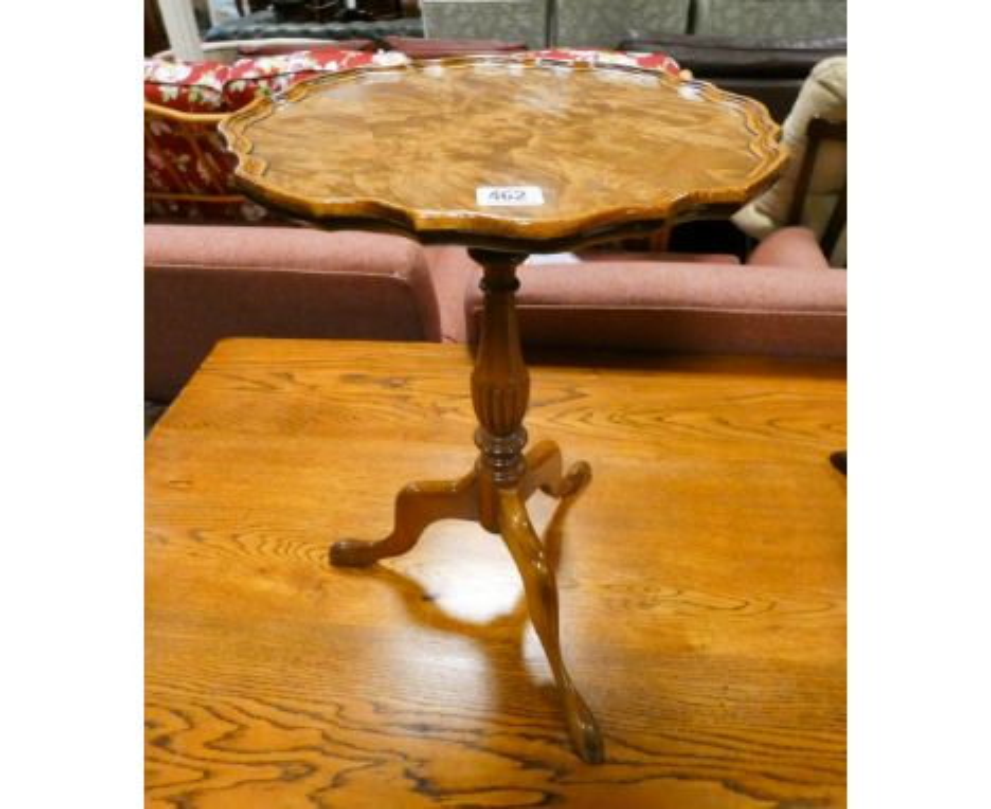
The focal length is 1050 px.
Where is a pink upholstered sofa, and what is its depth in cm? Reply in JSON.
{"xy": [418, 274], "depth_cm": 161.5}
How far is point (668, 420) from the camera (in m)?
1.663
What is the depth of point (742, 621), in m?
1.355
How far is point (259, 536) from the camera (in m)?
1.490
